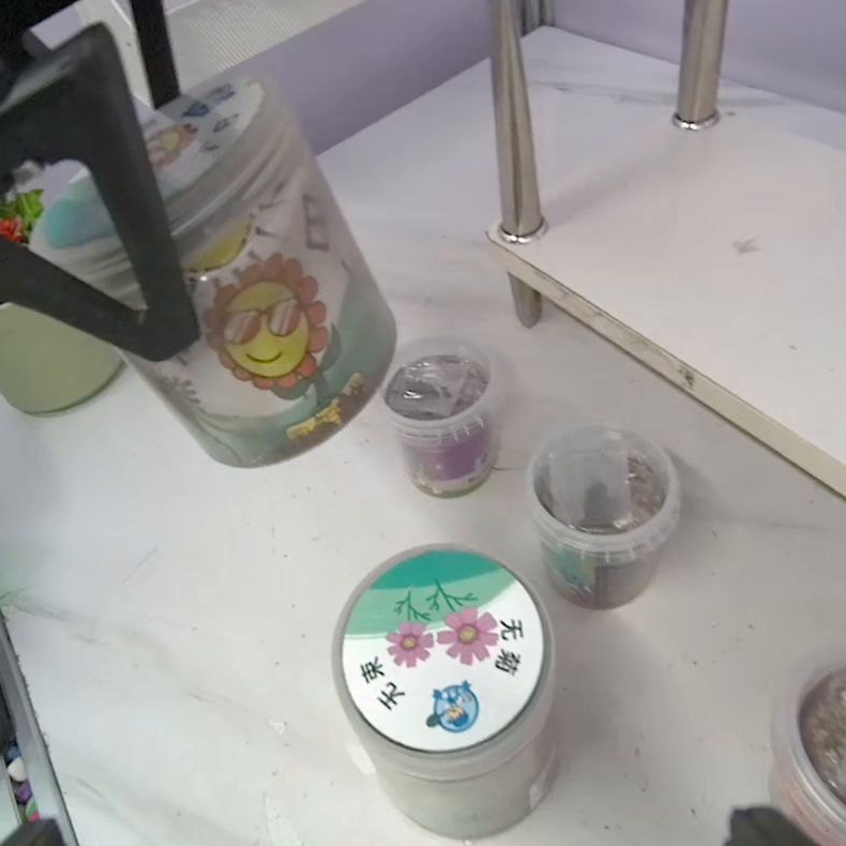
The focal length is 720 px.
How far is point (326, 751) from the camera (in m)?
0.341
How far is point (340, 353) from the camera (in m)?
0.224
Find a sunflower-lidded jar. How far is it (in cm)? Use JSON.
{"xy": [286, 364], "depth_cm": 21.5}
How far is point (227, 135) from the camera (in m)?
0.189
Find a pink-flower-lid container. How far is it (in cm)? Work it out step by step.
Location: (442, 640)
Opposite edges: (337, 691), (553, 691)
Apparent size = 553 - 337 = 216 px
True size ≈ 7.7 cm
Depth = focal length × true size / apparent size = 720 × 7.7 / 216 = 25.7 cm
